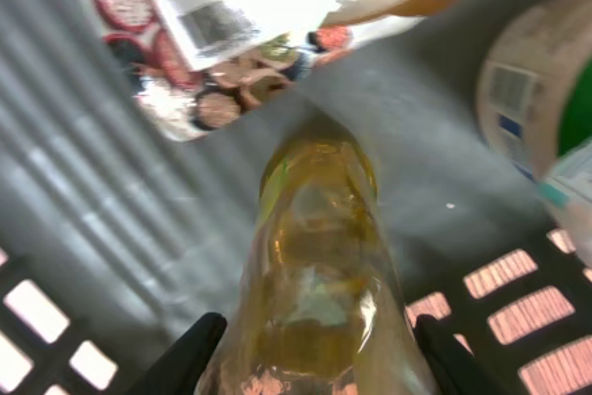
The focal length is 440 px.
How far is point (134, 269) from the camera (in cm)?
19.4
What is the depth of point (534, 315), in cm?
14.8
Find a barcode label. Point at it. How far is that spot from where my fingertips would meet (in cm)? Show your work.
Where the fingertips would meet: pixel (313, 338), depth ≈ 9.5 cm
Barcode label: pixel (512, 81), depth ≈ 13.4 cm
Forward = object depth − fingertip depth = 13.4 − 9.5 = 3.9 cm
Right of the fingertips ≈ 6.1 cm
Down from the fingertips ≈ -6.5 cm
Total distance = √(forward² + right² + down²) = √(3.9² + 6.1² + (-6.5)²) = 9.7 cm
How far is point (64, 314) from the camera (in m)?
0.180
